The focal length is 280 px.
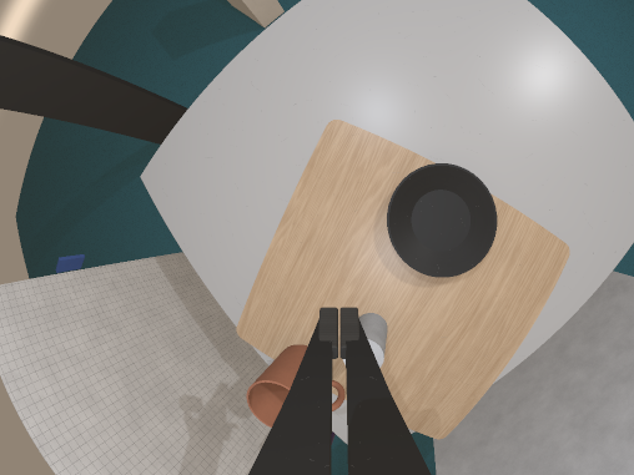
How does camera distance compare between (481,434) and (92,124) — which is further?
(92,124)

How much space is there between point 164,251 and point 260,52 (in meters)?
1.632

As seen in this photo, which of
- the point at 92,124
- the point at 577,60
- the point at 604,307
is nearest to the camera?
the point at 577,60

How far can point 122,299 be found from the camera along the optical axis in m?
0.607

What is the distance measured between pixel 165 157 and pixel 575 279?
0.728 metres

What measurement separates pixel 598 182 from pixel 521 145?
0.501 feet

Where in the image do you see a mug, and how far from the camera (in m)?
(273, 394), 0.365 m

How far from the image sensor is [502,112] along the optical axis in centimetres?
30.1

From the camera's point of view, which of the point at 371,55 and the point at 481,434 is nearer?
the point at 371,55

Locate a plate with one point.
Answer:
(442, 220)

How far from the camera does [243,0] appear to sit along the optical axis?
3.629ft

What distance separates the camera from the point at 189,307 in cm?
79.6

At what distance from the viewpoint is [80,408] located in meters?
0.330

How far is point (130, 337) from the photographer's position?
1.818ft

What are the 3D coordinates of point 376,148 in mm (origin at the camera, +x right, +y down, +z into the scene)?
(78, -119, 355)

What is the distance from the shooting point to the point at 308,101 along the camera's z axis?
379mm

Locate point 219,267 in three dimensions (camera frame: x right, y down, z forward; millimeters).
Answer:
(-162, 49, 439)

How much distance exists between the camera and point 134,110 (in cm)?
109.3

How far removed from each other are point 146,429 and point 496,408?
34.78 inches
